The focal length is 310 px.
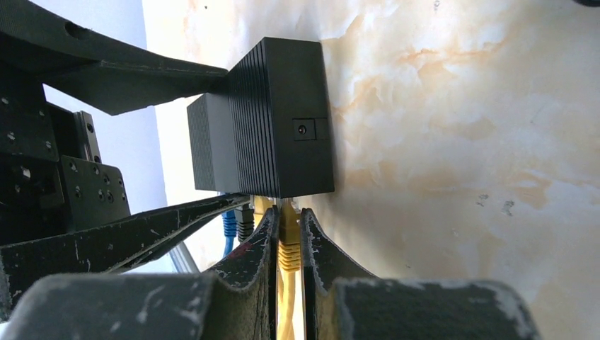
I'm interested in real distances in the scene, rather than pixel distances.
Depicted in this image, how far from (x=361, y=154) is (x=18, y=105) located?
142mm

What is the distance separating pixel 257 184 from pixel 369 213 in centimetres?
5.4

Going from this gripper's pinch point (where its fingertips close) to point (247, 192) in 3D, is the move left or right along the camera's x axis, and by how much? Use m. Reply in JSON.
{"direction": "left", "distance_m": 0.023}

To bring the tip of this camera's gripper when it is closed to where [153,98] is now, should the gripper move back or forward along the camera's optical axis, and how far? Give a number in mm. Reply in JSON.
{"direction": "forward", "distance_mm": 35}

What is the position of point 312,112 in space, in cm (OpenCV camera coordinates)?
(0.5, -2.6, 13.3)

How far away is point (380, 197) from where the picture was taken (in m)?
0.121

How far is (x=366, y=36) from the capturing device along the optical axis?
0.113 m

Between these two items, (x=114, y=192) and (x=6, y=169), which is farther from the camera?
(x=114, y=192)

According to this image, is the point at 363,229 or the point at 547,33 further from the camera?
the point at 363,229

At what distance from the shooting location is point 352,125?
128 millimetres

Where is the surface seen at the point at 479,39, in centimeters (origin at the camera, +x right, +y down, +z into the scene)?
(4.8, -3.6, 8.1)

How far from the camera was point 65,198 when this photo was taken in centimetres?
13.7

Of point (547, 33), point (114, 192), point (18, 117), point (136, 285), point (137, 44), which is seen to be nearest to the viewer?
point (136, 285)

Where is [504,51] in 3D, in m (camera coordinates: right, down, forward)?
(0.052, -0.031, 0.077)

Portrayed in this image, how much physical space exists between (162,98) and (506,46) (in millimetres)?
174

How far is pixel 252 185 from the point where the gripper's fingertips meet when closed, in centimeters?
2.4

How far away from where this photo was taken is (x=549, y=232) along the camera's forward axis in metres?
0.075

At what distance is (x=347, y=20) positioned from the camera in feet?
0.391

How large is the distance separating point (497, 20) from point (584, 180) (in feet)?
0.142

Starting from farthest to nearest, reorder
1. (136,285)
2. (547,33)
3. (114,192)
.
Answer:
(114,192)
(547,33)
(136,285)

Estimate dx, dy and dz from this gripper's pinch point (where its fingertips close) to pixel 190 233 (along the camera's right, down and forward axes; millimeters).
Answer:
(-56, 13, 18)

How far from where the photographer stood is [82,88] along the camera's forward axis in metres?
0.152

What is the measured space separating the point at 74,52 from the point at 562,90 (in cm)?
17.1

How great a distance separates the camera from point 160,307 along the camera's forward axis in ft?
0.104

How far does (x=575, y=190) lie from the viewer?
0.070 meters

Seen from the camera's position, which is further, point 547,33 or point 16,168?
point 16,168

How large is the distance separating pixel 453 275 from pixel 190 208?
11.5 cm
